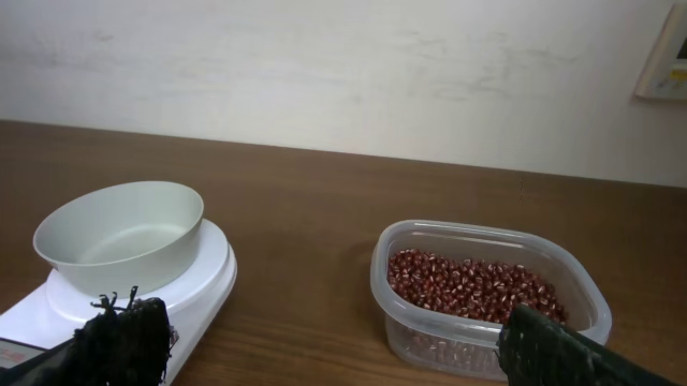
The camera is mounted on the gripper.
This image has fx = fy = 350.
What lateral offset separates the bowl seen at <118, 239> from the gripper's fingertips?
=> 8.2 in left
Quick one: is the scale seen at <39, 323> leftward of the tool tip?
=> yes
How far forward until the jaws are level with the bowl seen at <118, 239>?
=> 8.0 in
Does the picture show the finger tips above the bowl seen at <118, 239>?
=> no
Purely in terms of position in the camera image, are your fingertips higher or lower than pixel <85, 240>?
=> lower
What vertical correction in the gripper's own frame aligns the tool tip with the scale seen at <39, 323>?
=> 5.1 in down
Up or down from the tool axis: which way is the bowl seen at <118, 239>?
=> down
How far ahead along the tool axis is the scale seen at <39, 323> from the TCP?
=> 4.9 in
